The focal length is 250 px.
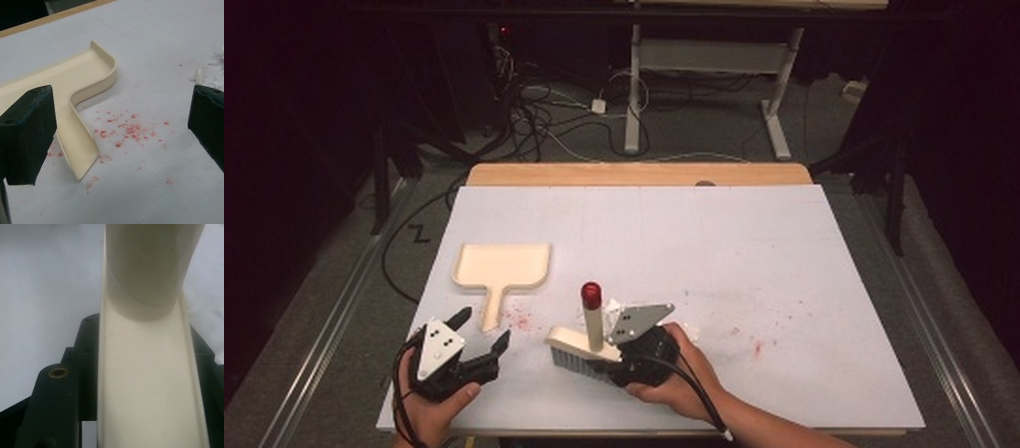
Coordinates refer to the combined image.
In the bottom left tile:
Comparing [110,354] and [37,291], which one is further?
[37,291]

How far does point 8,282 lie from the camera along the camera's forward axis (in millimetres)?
204

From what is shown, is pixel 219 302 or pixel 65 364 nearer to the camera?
pixel 65 364

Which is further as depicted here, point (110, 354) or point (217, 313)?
point (217, 313)

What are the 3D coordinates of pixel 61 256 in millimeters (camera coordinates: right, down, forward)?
(-45, -71, 216)

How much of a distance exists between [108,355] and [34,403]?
28 mm

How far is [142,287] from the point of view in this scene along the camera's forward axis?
0.078 metres

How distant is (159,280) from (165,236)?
1.6cm

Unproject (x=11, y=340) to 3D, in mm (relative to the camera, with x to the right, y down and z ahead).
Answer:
(-72, 3, 176)

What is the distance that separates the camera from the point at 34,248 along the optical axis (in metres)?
0.223

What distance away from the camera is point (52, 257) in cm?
21.6

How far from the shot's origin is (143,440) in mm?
65

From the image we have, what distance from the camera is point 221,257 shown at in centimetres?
20.5

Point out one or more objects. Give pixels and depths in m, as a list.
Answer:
- brush [149, 361]: 0.079 m

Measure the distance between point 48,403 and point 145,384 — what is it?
0.029 m

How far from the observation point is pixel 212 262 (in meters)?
0.202

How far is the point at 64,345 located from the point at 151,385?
0.107 m

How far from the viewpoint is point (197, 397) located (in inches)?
2.77
